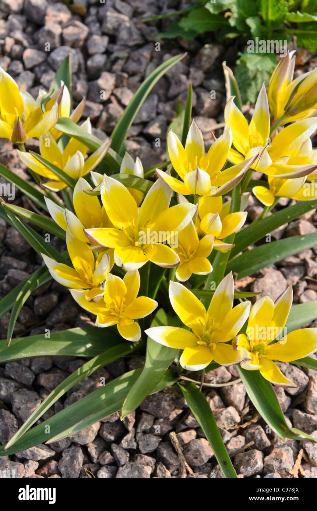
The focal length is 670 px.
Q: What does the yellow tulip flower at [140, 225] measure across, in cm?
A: 5.0 cm.
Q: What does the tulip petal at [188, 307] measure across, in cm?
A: 1.4 cm.
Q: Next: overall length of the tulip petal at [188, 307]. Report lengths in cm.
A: 3.3 cm.
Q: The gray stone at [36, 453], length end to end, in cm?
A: 2.4 cm.
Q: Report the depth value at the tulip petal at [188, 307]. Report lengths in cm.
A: 36.3 cm.
